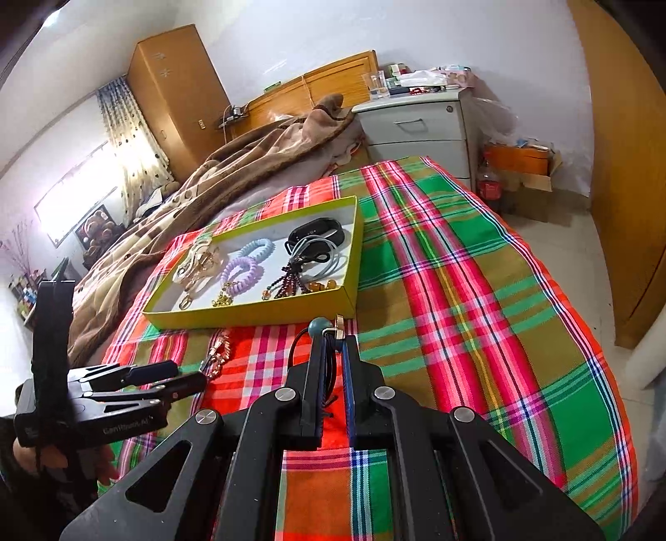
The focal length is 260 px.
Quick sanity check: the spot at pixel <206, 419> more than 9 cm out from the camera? nope
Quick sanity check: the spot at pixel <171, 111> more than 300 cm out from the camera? nope
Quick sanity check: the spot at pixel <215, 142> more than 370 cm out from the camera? nope
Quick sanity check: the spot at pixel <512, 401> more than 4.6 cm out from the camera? yep
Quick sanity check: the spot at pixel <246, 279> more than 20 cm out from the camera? yep
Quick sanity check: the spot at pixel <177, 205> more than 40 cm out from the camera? yep
